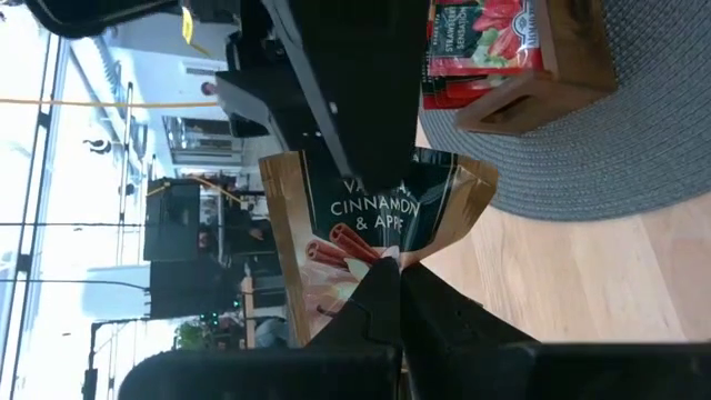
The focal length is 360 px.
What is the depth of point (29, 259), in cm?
259.9
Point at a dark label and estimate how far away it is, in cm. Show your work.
Location: (393, 218)
Endpoints: (309, 203), (448, 199)
Span in the image = sqrt((448 - 309)^2 + (203 - 199)^2) = 139 px
Physical span ≈ 3.9 cm
Distance = focal length * physical span / span in the image = 360 * 3.9 / 139 = 10.1 cm
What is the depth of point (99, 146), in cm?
310.2
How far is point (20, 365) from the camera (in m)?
2.408
